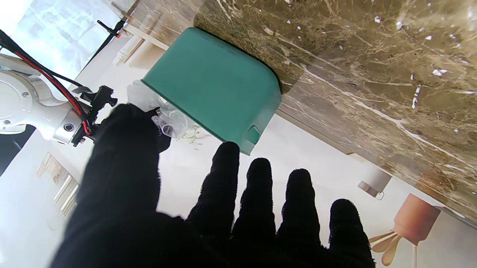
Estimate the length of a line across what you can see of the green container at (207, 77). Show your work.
True size ≈ 14.4 cm
Opposite edges: (193, 120), (241, 51)
Size in pixels = √((241 - 193)² + (120 - 51)²) = 84 px
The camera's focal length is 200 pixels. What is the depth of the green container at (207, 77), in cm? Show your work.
Distance from the camera = focal length · true size / size in pixels = 200 · 14.4 / 84 = 34.3 cm
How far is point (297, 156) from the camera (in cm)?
61.3
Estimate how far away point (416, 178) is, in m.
0.383
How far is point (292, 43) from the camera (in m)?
0.246
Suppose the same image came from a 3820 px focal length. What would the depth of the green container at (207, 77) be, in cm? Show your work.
Distance from the camera = focal length · true size / size in pixels = 3820 · 14.4 / 84 = 654.9 cm
